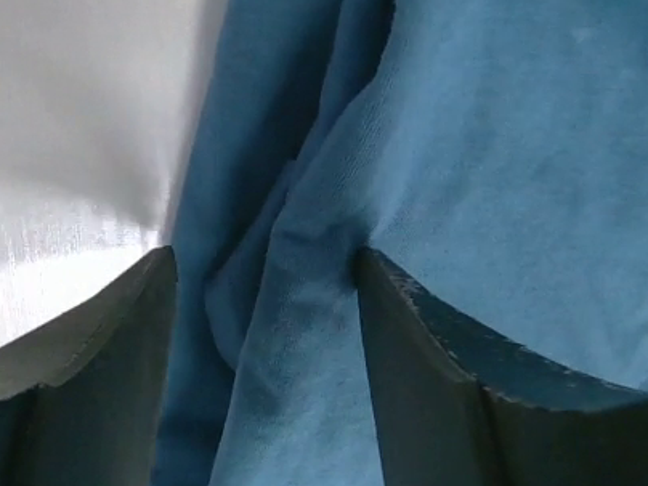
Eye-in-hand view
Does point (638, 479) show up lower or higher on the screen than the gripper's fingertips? lower
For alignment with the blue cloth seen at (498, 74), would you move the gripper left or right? right
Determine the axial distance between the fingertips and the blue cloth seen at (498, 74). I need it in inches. 1.3 inches
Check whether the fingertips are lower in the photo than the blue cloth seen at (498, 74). yes
